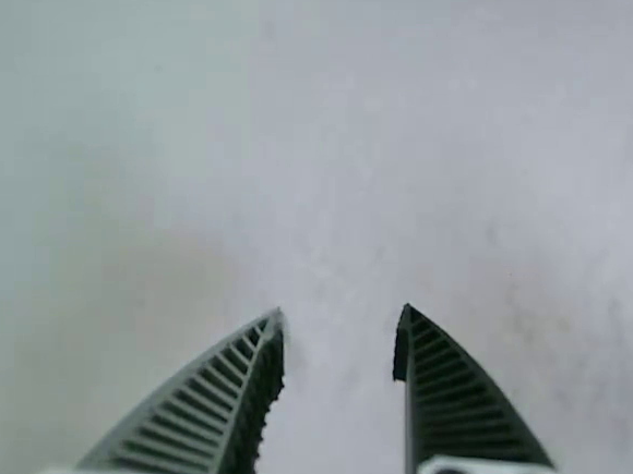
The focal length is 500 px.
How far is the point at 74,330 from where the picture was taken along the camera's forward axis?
235 millimetres

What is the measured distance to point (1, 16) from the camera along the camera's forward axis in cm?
29.3

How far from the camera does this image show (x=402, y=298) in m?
0.241

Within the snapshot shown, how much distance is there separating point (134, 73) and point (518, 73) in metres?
0.217

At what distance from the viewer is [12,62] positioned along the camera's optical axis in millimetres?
282

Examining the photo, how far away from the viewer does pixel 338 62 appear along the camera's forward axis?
0.282 metres

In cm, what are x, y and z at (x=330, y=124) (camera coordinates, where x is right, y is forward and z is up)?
(0.7, 26.9, 6.1)

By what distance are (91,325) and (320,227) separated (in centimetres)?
12.0

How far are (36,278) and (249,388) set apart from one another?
190 millimetres

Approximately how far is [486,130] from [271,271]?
0.452 feet

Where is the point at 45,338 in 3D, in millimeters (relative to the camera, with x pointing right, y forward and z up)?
(-129, 233, -48)

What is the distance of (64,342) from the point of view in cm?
23.3

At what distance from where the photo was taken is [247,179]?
25.9cm

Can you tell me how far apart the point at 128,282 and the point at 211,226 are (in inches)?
1.92

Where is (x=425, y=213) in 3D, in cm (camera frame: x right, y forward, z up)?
(5.5, 25.4, 1.2)

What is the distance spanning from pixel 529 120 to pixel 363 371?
16.1 cm

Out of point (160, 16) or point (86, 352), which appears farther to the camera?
point (160, 16)

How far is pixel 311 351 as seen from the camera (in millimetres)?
233

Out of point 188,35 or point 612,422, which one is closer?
point 612,422

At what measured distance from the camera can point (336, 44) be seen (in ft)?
0.939
